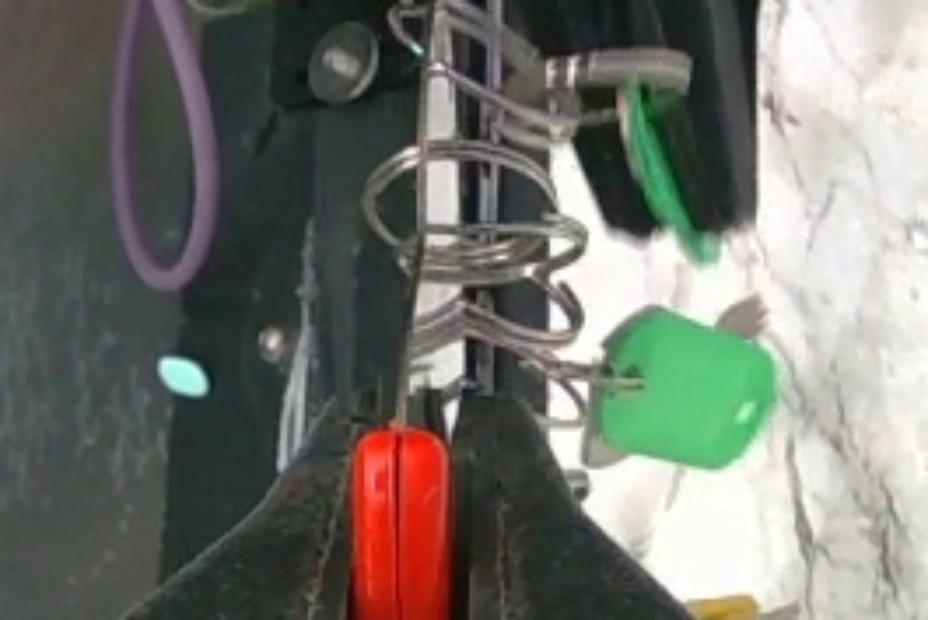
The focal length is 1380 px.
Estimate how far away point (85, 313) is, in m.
0.537
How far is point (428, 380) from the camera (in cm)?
15.4
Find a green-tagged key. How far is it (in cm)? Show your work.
Location: (688, 394)
Endpoints: (681, 463), (686, 316)
Apparent span = sqrt((686 - 681)^2 + (463 - 316)^2) = 147 px
Actual span ≈ 2.2 cm
Depth = focal length * actual span / apparent span = 1380 * 2.2 / 147 = 20.7 cm
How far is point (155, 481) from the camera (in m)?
0.492
